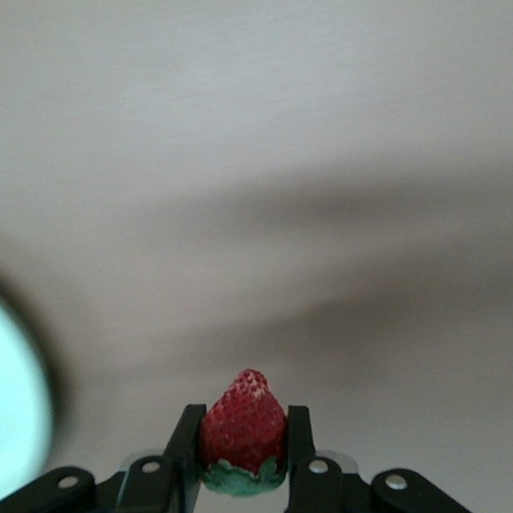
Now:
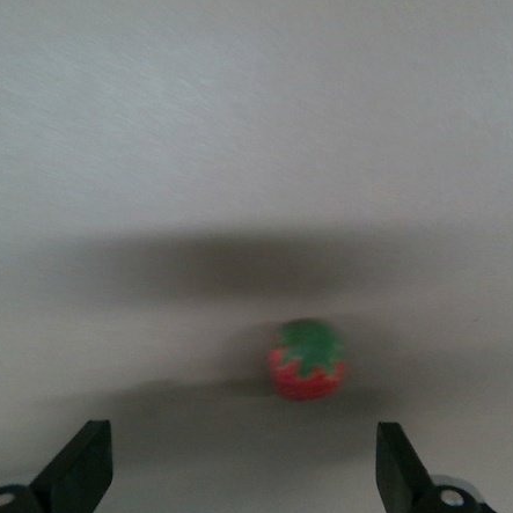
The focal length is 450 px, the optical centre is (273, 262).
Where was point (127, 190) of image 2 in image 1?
[442, 162]
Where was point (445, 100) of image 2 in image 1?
out of view
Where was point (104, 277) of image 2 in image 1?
[425, 230]
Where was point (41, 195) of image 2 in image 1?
[378, 174]
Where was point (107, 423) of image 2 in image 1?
on the gripper
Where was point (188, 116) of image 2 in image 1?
[489, 96]
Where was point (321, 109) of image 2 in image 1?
out of view
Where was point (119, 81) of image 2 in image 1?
[435, 78]
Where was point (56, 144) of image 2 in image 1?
[389, 134]
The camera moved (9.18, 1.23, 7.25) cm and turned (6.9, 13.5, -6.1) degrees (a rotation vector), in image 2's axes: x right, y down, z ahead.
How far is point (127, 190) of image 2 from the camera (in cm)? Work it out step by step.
In image 1: (442, 162)
Lens distortion: small
With the camera's turn undone = (442, 162) rotated by (-6.9, -13.5, 6.1) degrees = (333, 234)
Parallax in x = 333 - 127 = 206 px
Pixels from centre = 333 - 273 = 60 px
Depth = (focal length · move right - pixels from centre · move ahead) / parallax = (450 · 9.18 - 60 · 7.25) / 206 = (4131 - 435) / 206 = 3696 / 206 = 17.9 cm
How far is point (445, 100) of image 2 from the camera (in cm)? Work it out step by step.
In image 1: out of view, so can't triangulate
Estimated depth ≈ 18.6 cm
